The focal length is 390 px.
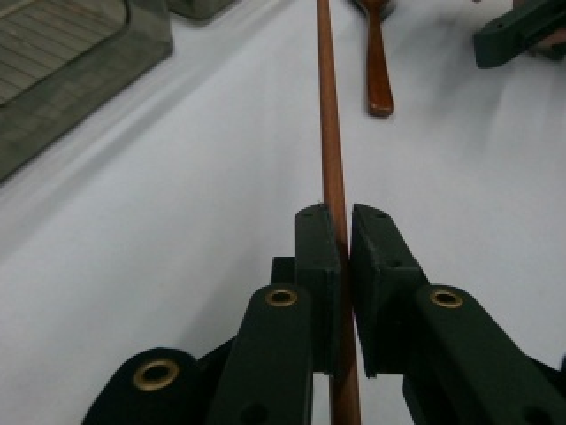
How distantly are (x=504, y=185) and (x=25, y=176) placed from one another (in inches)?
9.57

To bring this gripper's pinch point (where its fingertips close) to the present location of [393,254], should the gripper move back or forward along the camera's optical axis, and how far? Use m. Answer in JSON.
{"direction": "back", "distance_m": 0.036}

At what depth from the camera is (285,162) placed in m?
0.202

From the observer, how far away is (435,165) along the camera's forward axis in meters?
0.209

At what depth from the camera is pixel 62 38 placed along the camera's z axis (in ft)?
0.569

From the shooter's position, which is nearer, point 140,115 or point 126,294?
point 126,294

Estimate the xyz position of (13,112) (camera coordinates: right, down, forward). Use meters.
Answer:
(-0.114, -0.042, 0.168)

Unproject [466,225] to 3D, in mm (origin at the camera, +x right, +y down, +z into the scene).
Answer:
(92, 7, 187)

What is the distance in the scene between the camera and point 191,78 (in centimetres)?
23.3

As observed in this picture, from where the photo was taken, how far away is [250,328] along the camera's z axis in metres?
0.062

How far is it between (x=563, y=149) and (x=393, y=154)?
11.2cm

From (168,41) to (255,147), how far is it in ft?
0.306

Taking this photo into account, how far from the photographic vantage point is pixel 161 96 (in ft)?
0.731

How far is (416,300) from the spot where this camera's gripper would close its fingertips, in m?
0.047

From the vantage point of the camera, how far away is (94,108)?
207mm

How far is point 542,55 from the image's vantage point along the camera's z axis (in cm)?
28.3

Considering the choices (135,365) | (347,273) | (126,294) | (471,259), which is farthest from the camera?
(471,259)

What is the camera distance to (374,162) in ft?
0.679

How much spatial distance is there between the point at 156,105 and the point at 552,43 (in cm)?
27.3

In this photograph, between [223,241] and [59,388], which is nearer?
[59,388]

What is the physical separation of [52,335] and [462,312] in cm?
14.5

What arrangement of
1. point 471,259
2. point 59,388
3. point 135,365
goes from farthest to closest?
point 471,259 → point 59,388 → point 135,365

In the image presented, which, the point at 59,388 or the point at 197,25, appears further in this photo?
the point at 197,25

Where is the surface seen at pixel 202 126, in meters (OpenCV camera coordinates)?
(-0.043, -0.047, 0.212)

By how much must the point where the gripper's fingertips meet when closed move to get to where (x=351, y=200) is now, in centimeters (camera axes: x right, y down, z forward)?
(1.8, -1.3, 7.8)

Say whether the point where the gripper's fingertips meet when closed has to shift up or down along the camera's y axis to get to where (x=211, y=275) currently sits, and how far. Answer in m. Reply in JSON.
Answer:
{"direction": "down", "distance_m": 0.019}
